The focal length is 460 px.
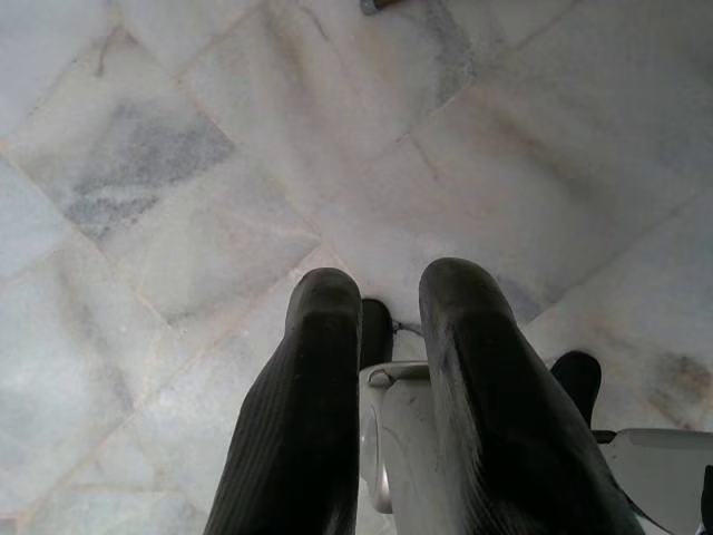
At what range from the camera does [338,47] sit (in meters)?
0.646

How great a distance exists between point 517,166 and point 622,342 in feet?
0.960

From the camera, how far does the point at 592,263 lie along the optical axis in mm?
645

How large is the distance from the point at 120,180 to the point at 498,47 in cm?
57.3

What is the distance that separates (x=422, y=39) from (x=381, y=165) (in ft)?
0.621

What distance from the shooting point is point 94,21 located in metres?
0.645

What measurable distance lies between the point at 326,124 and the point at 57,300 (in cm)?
46.6

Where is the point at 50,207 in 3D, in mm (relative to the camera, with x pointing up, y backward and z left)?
(85, -649, 447)

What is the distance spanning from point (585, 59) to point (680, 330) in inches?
16.12

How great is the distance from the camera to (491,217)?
0.646m

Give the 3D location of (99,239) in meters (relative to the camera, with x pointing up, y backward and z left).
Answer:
(0.040, -0.652, 0.378)

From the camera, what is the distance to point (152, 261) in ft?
2.143

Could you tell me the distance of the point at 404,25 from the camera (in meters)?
0.646

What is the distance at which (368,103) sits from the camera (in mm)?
646

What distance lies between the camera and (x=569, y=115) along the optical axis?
0.645m

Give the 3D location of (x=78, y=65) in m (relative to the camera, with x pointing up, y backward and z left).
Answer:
(0.288, -0.645, 0.405)

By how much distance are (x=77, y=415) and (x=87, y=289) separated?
185 millimetres

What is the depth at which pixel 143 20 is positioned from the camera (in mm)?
645
